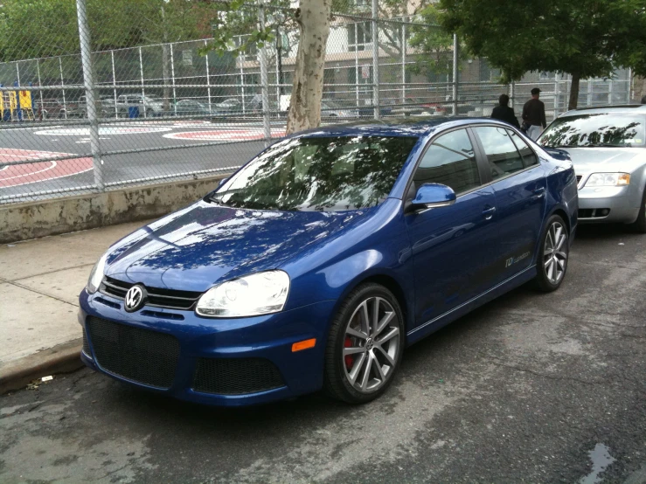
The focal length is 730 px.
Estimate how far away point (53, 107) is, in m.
8.543
